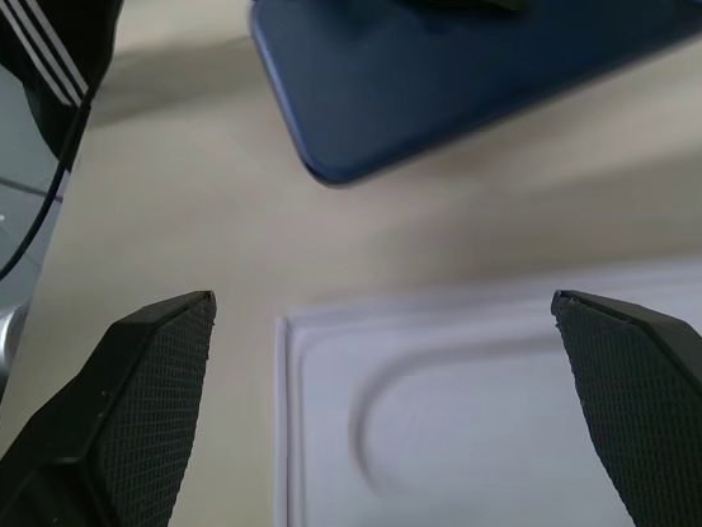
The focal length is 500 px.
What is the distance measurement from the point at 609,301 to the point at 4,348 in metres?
0.362

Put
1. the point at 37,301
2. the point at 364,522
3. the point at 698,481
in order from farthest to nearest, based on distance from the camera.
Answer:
the point at 37,301, the point at 364,522, the point at 698,481

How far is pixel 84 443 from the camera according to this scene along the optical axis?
0.182 feet

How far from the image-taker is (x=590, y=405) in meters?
0.089

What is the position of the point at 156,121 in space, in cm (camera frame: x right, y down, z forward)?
(-11.3, -8.3, 28.9)

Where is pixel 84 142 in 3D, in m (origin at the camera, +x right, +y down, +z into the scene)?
(-0.155, -0.070, 0.288)

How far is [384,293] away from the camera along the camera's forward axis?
0.200 meters

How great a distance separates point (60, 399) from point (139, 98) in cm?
28.6

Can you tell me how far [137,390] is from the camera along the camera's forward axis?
0.214 ft

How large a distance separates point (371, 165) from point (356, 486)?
0.102m

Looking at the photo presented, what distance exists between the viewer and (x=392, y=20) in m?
0.155

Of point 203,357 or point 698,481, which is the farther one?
point 203,357

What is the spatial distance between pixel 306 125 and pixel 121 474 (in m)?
0.121

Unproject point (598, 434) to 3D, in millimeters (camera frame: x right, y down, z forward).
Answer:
(43, 30, 86)

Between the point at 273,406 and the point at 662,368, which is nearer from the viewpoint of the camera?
the point at 662,368

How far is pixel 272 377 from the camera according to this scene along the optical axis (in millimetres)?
185

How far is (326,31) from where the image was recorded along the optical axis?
16.3cm

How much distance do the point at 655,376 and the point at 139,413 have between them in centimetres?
7.2

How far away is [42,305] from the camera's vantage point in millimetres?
226

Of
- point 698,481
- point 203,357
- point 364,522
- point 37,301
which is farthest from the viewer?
point 37,301

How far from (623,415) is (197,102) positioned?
27.9 centimetres

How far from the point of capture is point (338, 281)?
20.6cm

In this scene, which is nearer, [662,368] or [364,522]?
[662,368]
